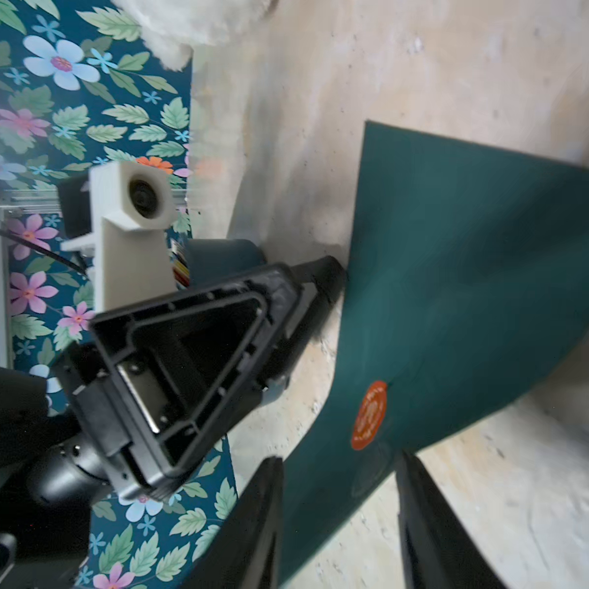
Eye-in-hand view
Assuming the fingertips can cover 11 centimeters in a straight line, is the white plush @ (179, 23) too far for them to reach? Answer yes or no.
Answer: Yes
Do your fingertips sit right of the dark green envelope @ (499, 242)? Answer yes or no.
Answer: No
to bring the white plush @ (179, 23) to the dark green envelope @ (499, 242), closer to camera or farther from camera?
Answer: Closer
